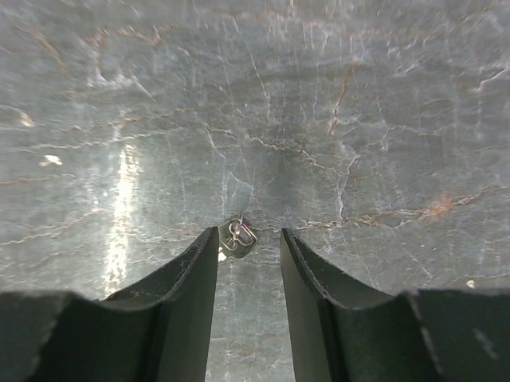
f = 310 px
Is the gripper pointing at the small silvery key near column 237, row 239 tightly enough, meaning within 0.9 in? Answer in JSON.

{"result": false}

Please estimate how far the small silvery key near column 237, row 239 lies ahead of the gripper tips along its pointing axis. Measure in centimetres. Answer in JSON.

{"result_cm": 1.9}

